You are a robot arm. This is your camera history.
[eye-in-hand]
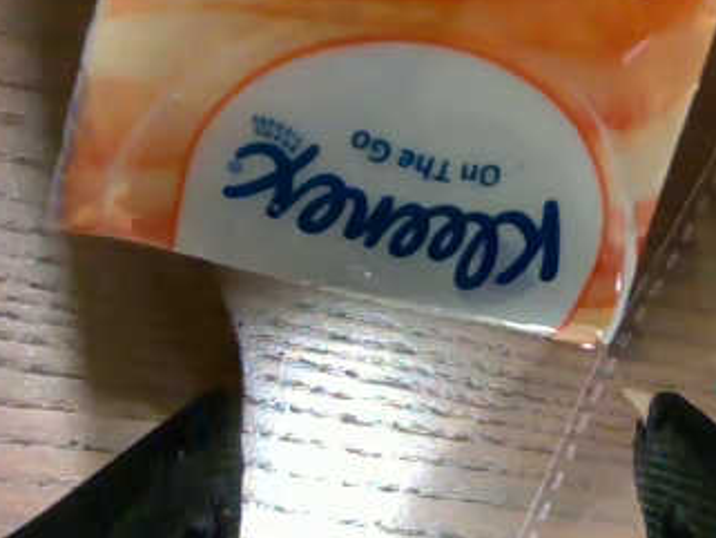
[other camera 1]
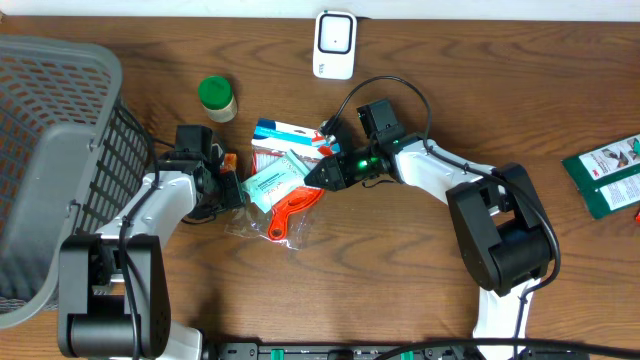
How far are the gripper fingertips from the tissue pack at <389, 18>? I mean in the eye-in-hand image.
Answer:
From the fingertips, the distance to the tissue pack at <389, 18> comes to 2.4 inches.
